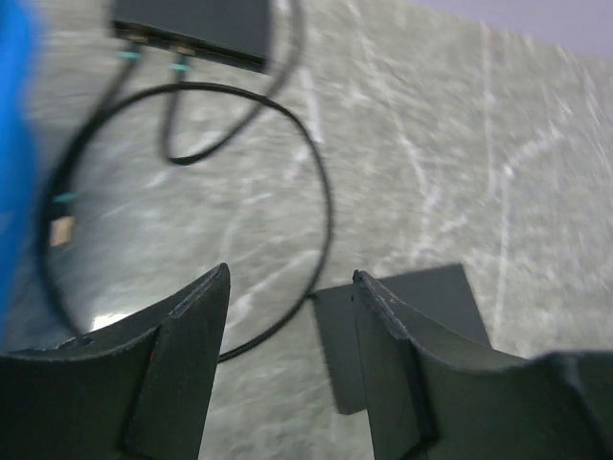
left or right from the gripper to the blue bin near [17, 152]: left
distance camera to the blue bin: 19 cm
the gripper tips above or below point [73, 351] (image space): above
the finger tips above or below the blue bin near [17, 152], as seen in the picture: below
